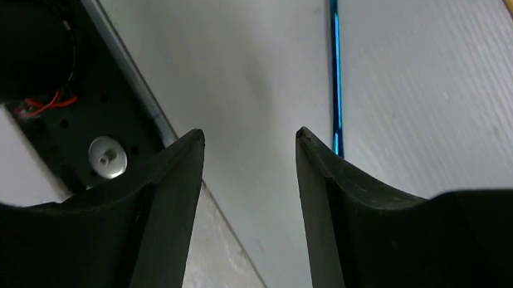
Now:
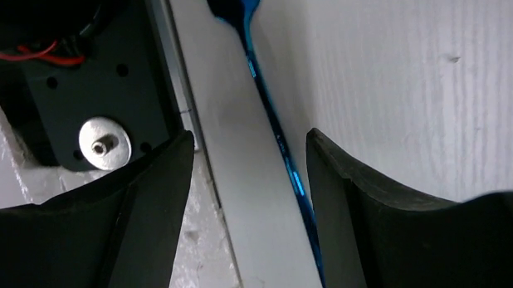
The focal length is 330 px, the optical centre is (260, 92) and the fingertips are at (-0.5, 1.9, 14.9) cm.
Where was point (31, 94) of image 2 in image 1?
[53, 135]
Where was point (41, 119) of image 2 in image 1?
[61, 151]
